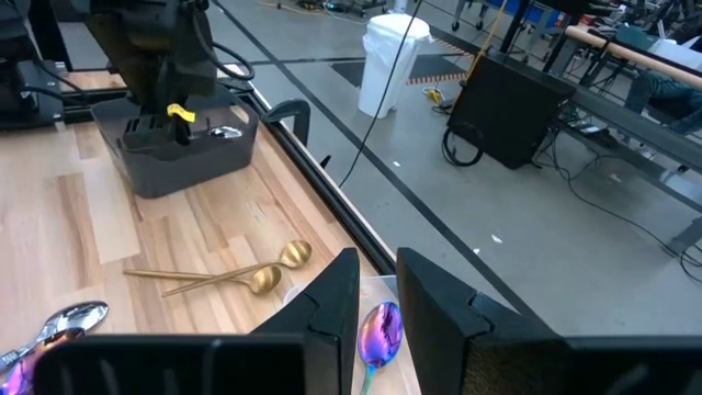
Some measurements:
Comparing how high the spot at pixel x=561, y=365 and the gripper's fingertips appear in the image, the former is lower.
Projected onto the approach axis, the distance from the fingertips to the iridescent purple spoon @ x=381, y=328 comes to 197 millimeters.
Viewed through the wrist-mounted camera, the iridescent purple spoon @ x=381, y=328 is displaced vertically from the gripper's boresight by 194 millimeters down.
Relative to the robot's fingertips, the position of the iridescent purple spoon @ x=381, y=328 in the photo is lower.
